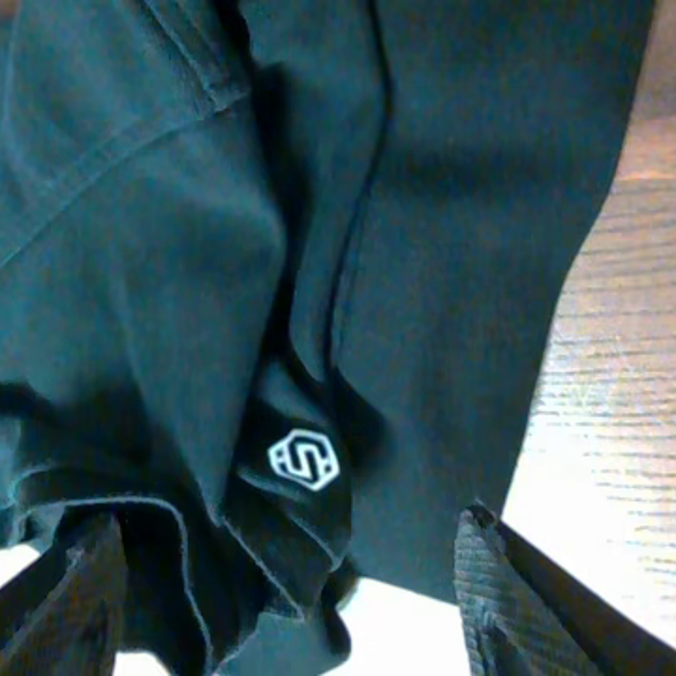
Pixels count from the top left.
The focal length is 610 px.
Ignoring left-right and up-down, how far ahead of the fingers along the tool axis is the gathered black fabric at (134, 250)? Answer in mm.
107 millimetres.

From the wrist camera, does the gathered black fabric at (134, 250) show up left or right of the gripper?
Left.

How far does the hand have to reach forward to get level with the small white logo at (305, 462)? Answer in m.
0.079 metres.

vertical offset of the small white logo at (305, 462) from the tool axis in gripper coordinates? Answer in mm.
Down by 40 millimetres.

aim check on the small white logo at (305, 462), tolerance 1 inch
No.

